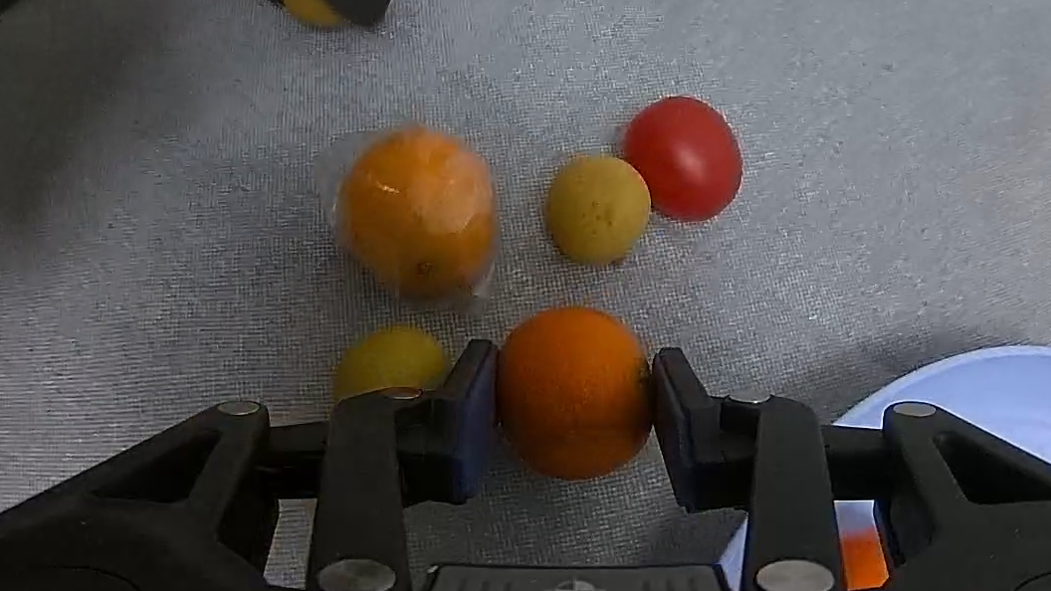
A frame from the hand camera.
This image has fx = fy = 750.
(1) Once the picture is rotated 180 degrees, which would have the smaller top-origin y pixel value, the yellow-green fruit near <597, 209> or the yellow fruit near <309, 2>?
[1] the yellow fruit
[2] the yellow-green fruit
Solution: 2
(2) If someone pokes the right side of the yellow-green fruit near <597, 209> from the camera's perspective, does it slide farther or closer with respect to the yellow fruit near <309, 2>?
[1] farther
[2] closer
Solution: 2
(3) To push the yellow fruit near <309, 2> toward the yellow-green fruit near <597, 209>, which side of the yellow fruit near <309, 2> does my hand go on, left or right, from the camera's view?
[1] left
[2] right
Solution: 1
